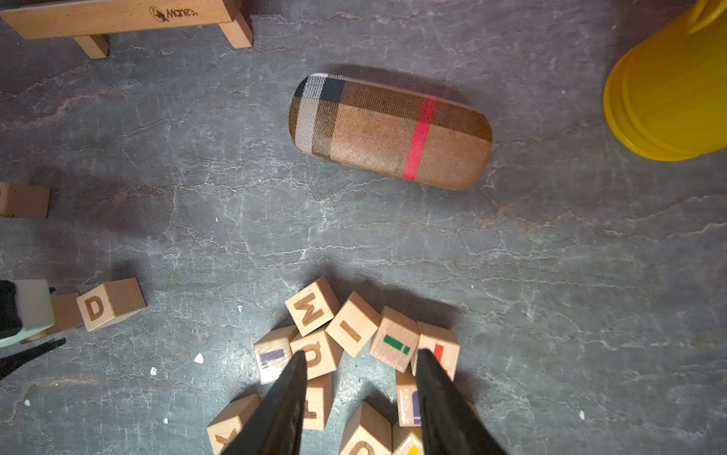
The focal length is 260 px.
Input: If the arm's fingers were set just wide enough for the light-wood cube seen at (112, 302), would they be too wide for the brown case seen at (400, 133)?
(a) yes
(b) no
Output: b
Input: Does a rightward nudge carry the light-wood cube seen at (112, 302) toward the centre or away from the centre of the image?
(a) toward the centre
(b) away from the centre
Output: a
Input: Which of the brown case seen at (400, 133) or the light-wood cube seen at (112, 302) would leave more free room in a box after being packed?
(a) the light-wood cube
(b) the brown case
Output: a
